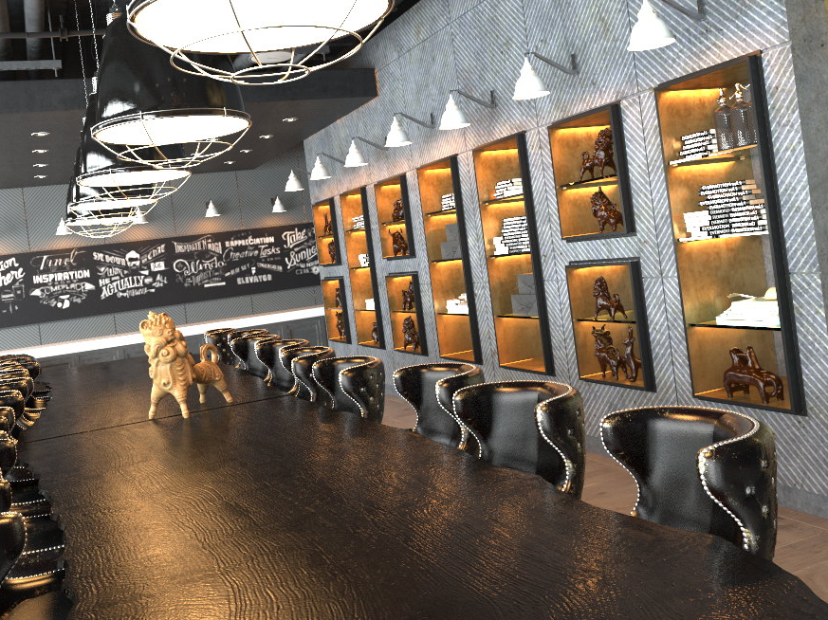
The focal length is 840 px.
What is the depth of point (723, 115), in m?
4.492
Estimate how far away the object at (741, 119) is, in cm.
443.8
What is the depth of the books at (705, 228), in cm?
474.6
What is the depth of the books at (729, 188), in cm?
469.1
